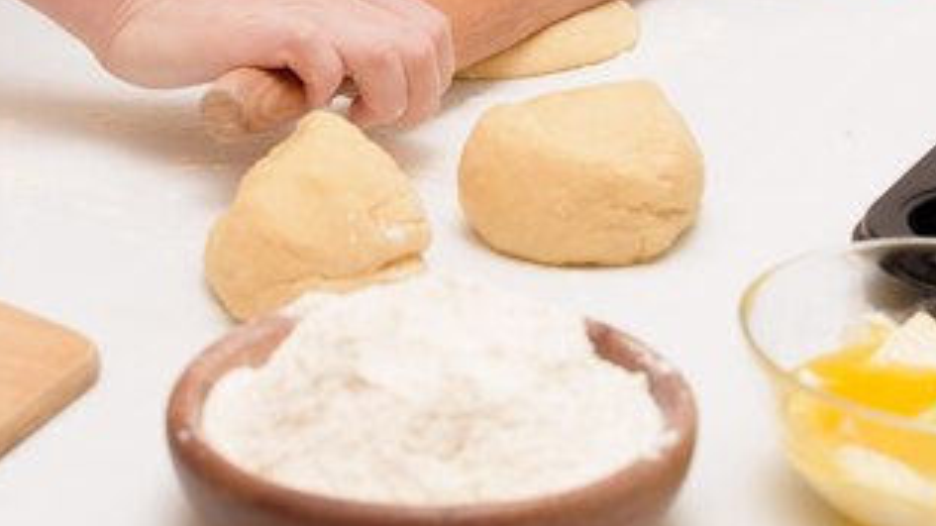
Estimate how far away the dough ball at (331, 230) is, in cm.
90.1
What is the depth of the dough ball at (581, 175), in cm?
93.3
